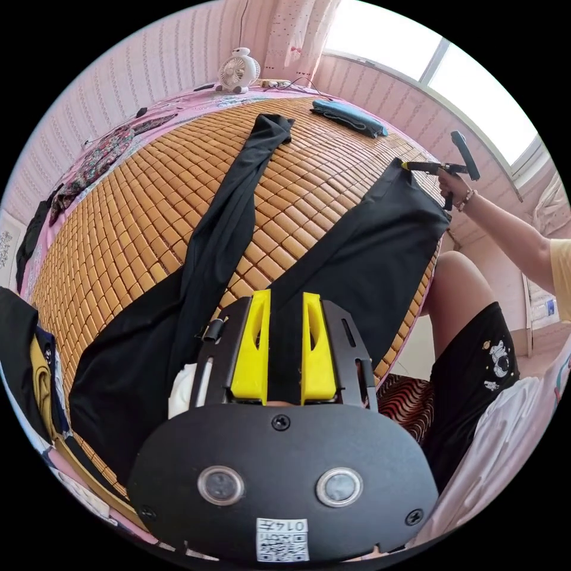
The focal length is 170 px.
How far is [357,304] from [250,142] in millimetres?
429

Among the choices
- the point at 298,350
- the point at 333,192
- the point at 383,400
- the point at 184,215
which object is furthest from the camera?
the point at 383,400

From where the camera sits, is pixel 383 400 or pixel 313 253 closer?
pixel 313 253

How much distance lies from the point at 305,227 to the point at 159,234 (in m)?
0.259

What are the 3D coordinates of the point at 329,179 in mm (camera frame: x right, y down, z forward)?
(91, -238, 307)

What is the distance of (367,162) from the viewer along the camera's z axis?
14.18 inches

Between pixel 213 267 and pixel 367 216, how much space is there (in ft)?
0.954

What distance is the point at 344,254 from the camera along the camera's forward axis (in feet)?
0.843

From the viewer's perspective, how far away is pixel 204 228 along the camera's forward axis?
0.223 metres

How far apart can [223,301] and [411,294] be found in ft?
1.042

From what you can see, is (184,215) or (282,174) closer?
(184,215)

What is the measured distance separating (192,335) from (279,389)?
0.133 meters

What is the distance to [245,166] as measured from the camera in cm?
26.8

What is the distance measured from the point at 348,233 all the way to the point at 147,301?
34.3 cm

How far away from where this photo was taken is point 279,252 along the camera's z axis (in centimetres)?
24.9

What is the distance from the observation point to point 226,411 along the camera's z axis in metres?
0.047

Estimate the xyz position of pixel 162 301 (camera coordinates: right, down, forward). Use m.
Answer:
(-0.180, 0.016, 0.199)

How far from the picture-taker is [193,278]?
20.0 centimetres

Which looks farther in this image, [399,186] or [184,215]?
[399,186]

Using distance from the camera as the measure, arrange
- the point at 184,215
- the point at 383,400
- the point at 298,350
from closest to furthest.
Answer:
the point at 298,350, the point at 184,215, the point at 383,400

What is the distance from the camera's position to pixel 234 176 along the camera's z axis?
0.260 metres

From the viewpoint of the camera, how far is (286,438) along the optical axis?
4.1cm

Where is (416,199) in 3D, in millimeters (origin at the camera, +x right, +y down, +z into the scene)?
(348, -248, 333)
